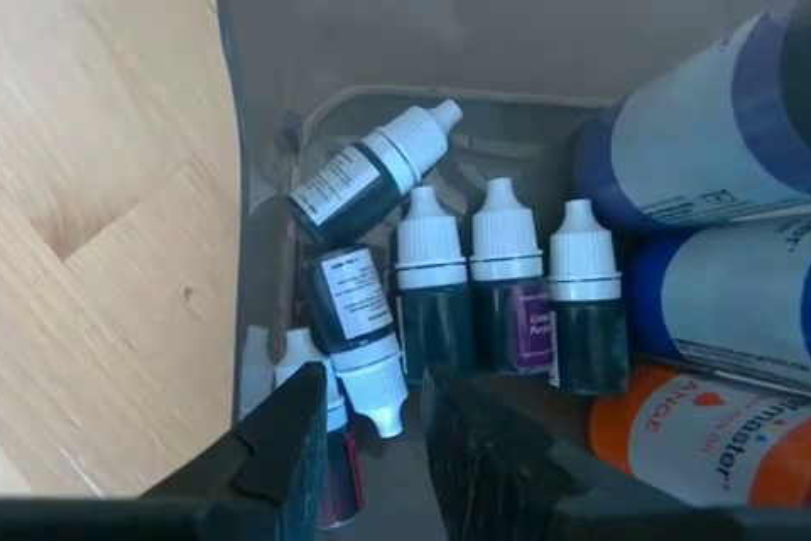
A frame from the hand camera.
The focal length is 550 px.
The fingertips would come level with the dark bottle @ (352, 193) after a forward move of 34 millimeters.
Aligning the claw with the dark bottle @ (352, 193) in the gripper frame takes 5 millimeters to the left and 34 millimeters up.
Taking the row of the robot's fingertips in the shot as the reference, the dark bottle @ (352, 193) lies above it.
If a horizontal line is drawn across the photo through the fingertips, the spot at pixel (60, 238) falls above it.
